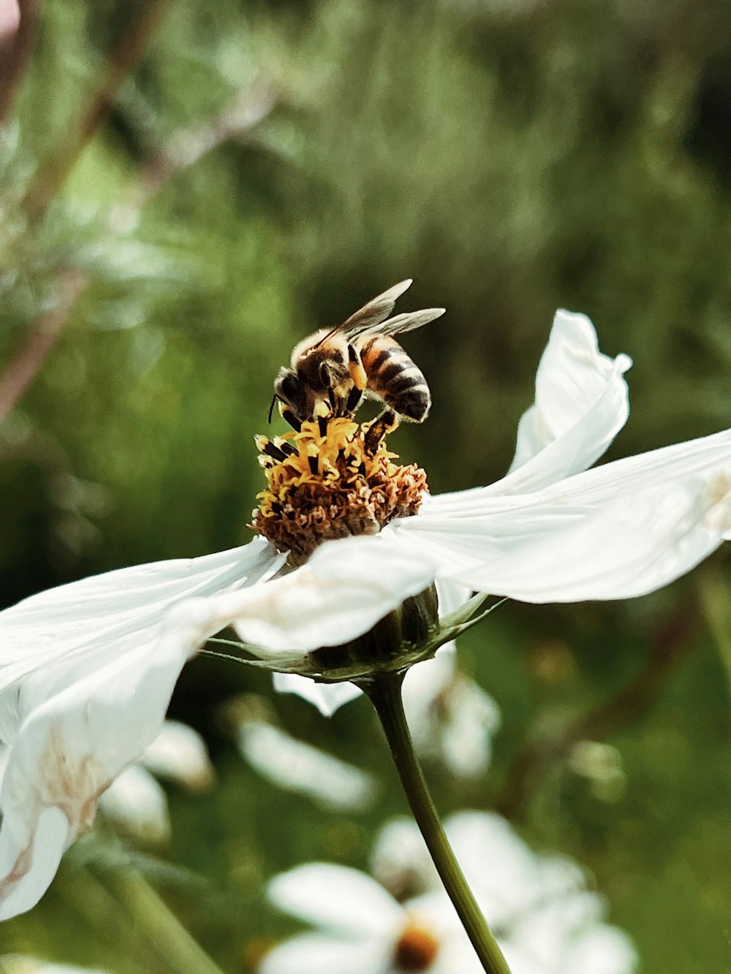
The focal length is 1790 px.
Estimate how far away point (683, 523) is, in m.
0.087
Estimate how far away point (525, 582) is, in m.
0.086
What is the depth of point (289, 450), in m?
0.121
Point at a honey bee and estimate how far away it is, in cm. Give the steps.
Position in the image: (359, 367)
Edges: (269, 412), (443, 313)
Size in pixels = sqrt((443 - 269)**2 + (412 - 313)**2) = 200 px
Real size ~ 1.5 cm
Depth = focal length * real size / size in pixels = 1790 * 1.5 / 200 = 13.4 cm
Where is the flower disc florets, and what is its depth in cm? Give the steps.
Position in the image: (330, 485)
Edges: (259, 499), (422, 470)
Size in pixels = sqrt((422 - 259)**2 + (499 - 470)**2) = 166 px
Real size ~ 1.1 cm
Depth = focal length * real size / size in pixels = 1790 * 1.1 / 166 = 11.9 cm
